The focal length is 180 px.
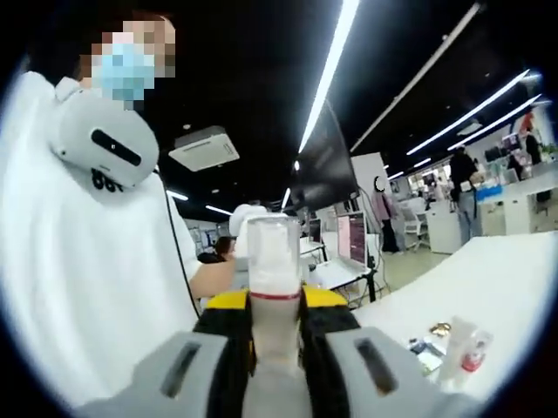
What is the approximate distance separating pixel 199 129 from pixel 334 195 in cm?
248.6

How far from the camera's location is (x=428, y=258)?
2044mm

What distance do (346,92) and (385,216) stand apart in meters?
2.24

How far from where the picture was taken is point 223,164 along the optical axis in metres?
3.70

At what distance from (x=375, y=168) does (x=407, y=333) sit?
15.621 ft

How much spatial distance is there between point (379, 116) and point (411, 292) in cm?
337.6

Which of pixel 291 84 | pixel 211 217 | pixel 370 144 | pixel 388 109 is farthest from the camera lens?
pixel 211 217

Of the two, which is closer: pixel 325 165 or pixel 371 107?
pixel 325 165

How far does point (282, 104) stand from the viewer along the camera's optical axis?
2266 mm

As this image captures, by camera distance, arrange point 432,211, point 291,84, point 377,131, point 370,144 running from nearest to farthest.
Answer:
1. point 291,84
2. point 432,211
3. point 377,131
4. point 370,144

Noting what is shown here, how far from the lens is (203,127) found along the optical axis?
238.9cm

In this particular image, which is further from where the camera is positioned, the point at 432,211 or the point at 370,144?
the point at 370,144

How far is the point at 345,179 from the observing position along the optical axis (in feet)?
1.84

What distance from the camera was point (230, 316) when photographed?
0.241 ft

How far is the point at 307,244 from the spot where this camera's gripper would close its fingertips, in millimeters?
1659

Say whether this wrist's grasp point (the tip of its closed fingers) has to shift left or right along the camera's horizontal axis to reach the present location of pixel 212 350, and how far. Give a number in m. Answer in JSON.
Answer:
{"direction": "left", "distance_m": 0.034}

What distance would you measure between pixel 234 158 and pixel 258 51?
196.4cm

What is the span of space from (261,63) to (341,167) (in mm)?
1727

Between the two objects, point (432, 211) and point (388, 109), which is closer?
point (432, 211)

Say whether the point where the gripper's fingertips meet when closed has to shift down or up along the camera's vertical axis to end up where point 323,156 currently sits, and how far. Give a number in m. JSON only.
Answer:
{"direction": "up", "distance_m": 0.266}

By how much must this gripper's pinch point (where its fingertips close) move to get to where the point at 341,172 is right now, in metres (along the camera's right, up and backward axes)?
(0.206, 0.174, -0.460)

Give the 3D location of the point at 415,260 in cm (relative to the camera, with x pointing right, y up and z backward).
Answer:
(218.1, -84.2, -219.0)

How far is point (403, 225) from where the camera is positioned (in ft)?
9.50

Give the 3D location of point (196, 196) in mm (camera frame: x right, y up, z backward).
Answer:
(-2423, 340, -5116)

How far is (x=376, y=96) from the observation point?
2.23 meters

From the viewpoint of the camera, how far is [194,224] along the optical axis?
577.6cm

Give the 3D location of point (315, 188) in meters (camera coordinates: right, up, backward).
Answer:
(0.190, 0.096, -0.900)
